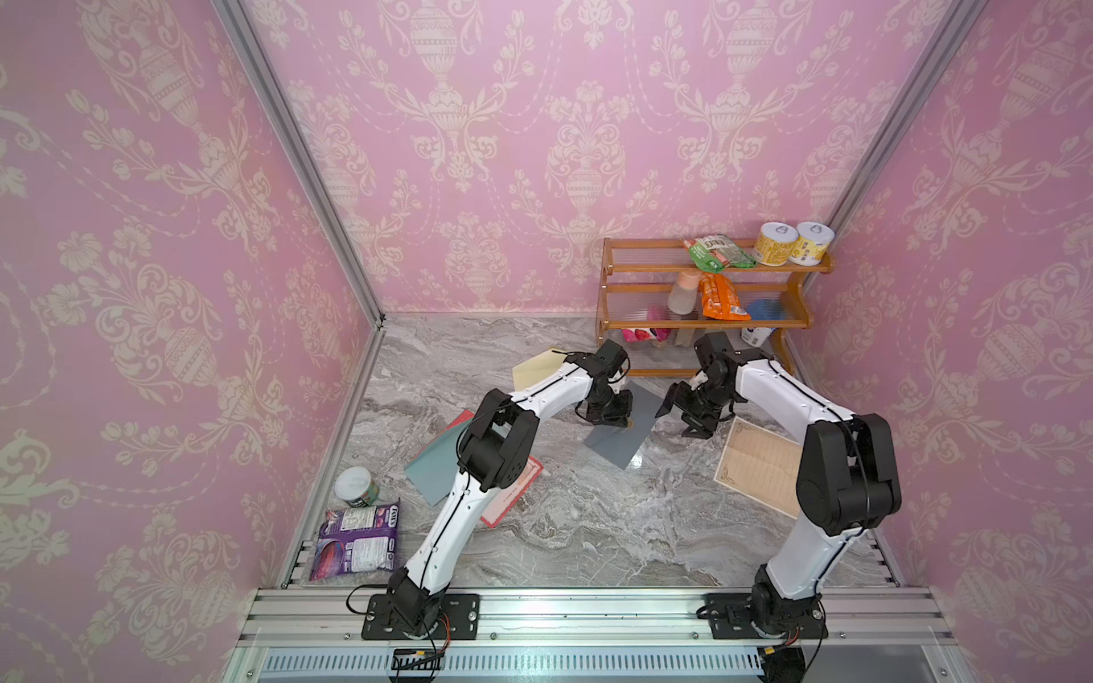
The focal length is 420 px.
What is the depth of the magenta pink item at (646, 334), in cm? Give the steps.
Physical size ≈ 11.6 cm
Edges: (623, 334), (669, 334)
Apparent size = 669 − 623 = 46 px
Depth = focal length × physical size ÷ apparent size = 420 × 11.6 ÷ 46 = 105.9 cm
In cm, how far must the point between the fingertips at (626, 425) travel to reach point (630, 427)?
1.2
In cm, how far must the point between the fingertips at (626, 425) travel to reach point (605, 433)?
5.4
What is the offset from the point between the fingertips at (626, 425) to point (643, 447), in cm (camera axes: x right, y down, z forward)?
3.4, 4.6, -2.9
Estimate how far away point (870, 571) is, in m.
0.80
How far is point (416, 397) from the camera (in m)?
1.06
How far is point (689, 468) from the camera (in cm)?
93.7
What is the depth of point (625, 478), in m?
0.92
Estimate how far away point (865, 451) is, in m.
0.52
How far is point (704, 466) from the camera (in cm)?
93.8
